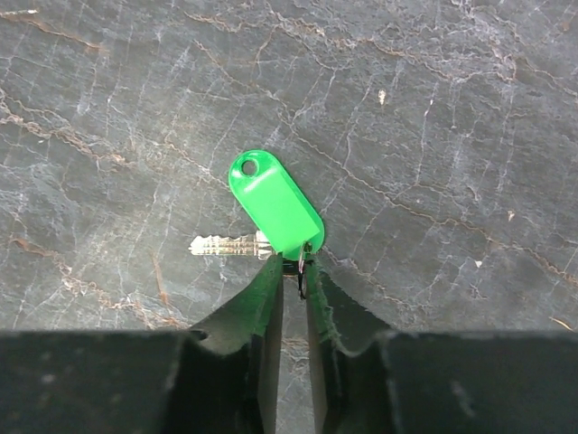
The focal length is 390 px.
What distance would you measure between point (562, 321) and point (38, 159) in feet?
0.744

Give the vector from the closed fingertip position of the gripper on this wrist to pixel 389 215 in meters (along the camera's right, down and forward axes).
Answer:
(0.039, -0.018, 0.010)

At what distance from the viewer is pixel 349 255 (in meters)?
0.160

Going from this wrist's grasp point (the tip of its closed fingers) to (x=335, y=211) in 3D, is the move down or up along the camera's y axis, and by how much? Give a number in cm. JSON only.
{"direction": "up", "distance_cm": 2.0}

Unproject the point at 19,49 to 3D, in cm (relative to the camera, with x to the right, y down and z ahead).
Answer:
(-10.6, -6.6, 15.5)

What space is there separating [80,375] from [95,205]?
0.141 metres

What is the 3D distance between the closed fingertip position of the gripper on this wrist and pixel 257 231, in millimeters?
21

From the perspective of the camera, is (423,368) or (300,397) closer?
(423,368)

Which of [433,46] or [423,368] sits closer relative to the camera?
[423,368]

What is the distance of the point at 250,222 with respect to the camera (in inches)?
6.26

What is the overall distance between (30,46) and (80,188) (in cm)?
5.9

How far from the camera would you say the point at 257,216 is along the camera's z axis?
154 millimetres

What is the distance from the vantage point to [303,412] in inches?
6.40

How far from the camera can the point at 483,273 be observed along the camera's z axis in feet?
0.528

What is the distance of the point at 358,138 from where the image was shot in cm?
15.8

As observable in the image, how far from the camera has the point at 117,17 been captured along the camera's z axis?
155mm

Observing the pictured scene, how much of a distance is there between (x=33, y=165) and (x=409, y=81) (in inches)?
6.09

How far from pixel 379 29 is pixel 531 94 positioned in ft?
0.224

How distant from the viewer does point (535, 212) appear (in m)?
0.160

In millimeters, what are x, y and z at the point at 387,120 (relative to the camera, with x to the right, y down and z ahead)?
(40, -39, 158)

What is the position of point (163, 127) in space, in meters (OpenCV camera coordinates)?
(-0.050, -0.036, 0.157)

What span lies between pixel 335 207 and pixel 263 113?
48mm

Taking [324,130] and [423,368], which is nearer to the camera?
[423,368]

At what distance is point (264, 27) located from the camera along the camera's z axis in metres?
0.156

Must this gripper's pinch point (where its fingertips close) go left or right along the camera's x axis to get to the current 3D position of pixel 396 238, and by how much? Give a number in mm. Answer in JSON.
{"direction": "right", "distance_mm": 42}
